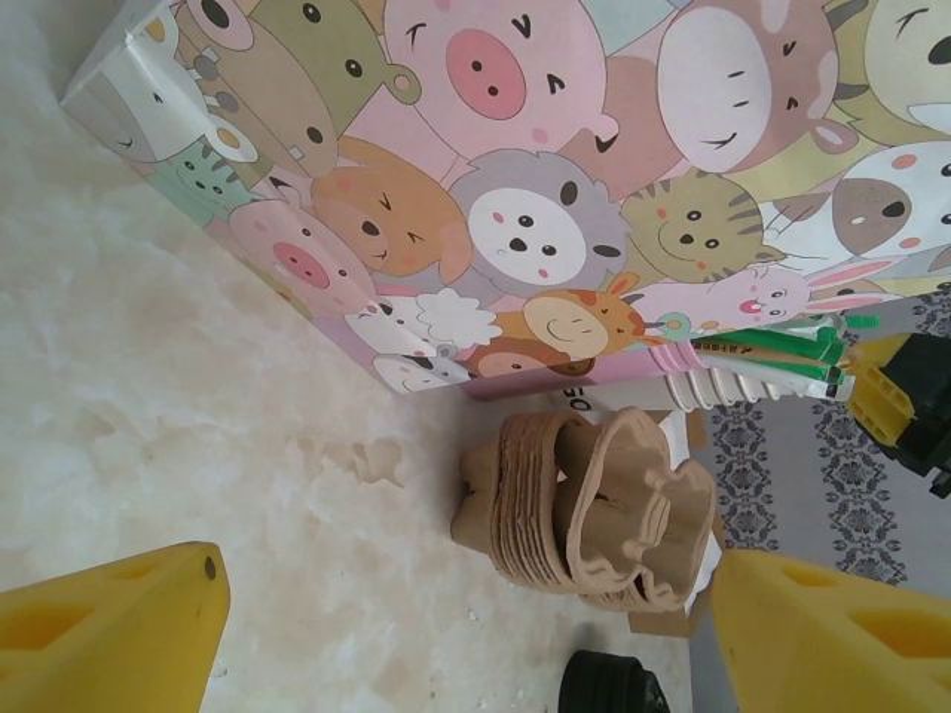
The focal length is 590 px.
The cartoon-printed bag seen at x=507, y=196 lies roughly 0.137 m from the fingertips.
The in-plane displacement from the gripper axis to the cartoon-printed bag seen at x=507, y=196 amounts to 0.012 m right and 0.035 m up.
